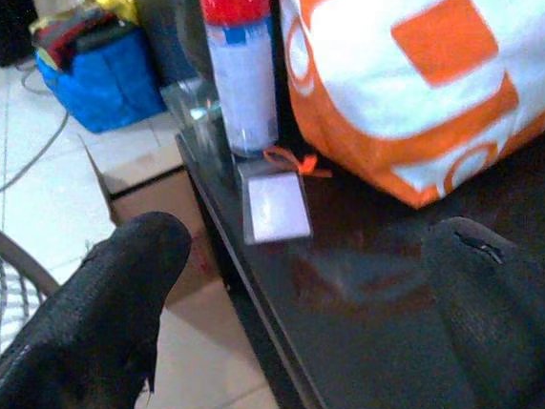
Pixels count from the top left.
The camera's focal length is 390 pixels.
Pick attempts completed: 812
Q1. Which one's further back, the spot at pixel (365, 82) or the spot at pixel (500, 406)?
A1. the spot at pixel (365, 82)

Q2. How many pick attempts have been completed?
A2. 812 pick attempts have been completed.

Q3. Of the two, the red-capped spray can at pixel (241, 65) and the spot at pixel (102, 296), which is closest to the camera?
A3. the spot at pixel (102, 296)

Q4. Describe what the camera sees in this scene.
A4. Two black gripper fingers reach in over a dark, shiny surface that holds several items, including a white and orange bag and a can with a red top. A small flat item with a pale rectangular face and an orange tie lies near them. Off to the left, a blue bag full of things and a cardboard box sit on a light tiled floor.

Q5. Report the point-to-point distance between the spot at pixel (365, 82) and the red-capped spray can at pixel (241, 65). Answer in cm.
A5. approximately 13 centimeters

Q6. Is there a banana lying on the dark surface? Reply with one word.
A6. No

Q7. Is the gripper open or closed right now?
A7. The gripper is open, with a wide gap between its two fingers.

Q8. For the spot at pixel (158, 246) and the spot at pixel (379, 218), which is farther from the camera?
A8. the spot at pixel (379, 218)

